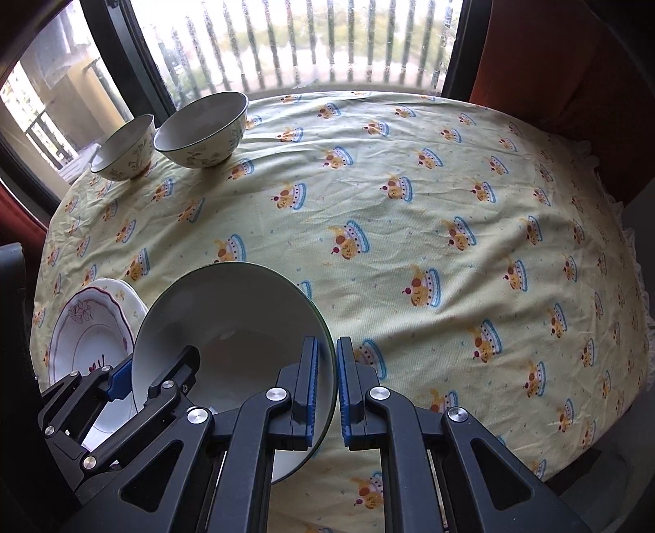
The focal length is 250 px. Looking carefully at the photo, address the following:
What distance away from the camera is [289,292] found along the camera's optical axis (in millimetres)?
132

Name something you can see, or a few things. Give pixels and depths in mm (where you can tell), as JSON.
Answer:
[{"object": "yellow printed cloth", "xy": [430, 230], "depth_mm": 239}, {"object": "red-patterned plate", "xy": [88, 331]}]

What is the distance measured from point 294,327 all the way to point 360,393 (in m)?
0.065

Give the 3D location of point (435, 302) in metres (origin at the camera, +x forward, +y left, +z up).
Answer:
(0.211, -0.099, -0.019)

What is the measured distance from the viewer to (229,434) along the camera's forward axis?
63mm

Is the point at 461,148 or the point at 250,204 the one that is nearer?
the point at 250,204

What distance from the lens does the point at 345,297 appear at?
217 millimetres

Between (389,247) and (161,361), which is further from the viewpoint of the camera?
(389,247)

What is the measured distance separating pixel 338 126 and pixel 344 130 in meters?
0.011

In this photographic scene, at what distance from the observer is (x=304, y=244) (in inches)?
9.36

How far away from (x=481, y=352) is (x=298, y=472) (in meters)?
0.192

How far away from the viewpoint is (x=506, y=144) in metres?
0.295

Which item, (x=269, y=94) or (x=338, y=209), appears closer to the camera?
(x=338, y=209)

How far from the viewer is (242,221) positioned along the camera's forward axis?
0.251m

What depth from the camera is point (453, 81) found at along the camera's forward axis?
0.413 m

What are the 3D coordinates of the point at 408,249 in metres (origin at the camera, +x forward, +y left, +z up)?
(0.231, -0.079, 0.030)

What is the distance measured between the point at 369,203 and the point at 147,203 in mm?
293

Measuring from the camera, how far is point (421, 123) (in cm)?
30.8
